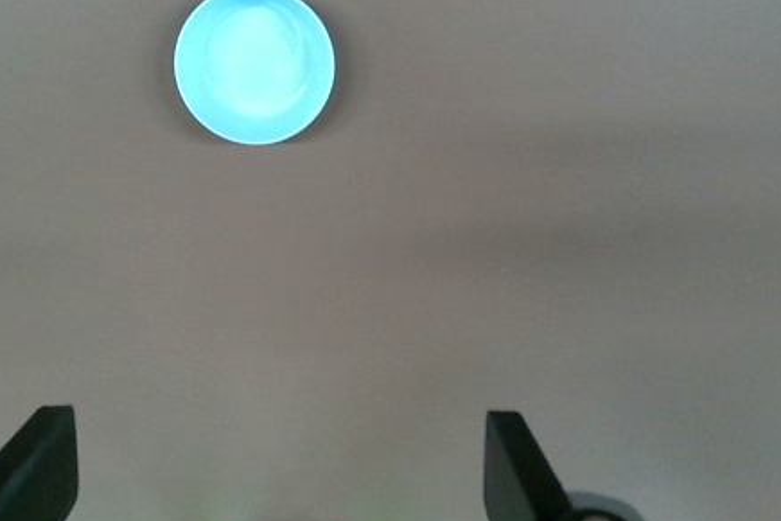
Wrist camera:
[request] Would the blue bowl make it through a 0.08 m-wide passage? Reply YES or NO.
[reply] NO
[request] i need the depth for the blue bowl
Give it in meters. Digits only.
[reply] 0.563
